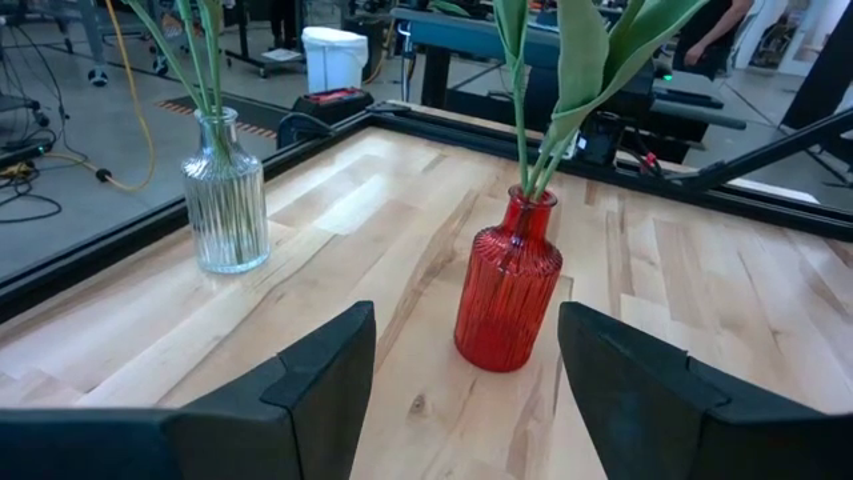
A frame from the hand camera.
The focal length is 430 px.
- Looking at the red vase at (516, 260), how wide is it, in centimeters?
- around 5.5 cm
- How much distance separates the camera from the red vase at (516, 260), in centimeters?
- around 26.2 cm
